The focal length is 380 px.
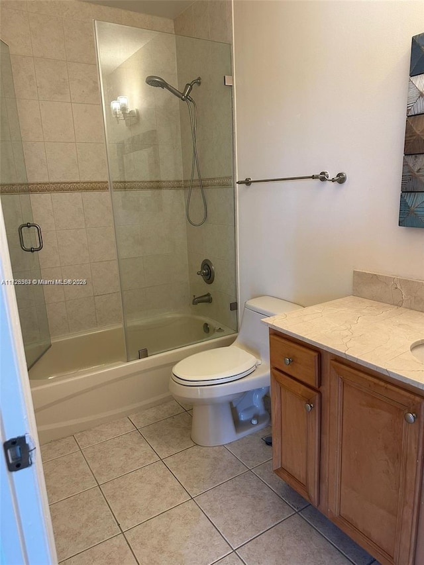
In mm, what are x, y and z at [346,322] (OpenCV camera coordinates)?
(512, 153, 1460)

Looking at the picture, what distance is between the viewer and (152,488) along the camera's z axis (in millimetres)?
1812

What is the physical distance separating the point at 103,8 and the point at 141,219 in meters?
1.56

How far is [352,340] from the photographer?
129 centimetres

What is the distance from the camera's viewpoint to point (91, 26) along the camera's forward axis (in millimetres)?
2660

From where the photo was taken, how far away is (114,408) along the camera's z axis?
239 cm

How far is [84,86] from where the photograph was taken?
2.69 meters

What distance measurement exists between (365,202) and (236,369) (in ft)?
3.35

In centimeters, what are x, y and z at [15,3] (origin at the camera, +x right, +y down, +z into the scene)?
(-122, -174, 239)

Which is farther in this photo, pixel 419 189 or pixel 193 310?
pixel 193 310

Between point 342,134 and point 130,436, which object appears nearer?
point 342,134

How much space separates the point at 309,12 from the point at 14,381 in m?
2.02

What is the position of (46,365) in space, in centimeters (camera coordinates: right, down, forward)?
(-112, 56, 259)

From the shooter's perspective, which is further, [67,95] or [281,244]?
[67,95]

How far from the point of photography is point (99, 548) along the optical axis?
4.97 feet

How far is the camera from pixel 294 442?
1.54 m

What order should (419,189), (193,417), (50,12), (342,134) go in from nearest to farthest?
(419,189) < (342,134) < (193,417) < (50,12)

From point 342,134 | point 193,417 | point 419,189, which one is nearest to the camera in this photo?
point 419,189

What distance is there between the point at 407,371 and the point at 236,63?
209 centimetres

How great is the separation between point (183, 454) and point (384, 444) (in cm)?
119

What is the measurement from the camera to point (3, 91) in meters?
2.31

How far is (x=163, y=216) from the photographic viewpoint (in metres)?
2.58

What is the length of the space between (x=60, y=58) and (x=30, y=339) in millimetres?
1879
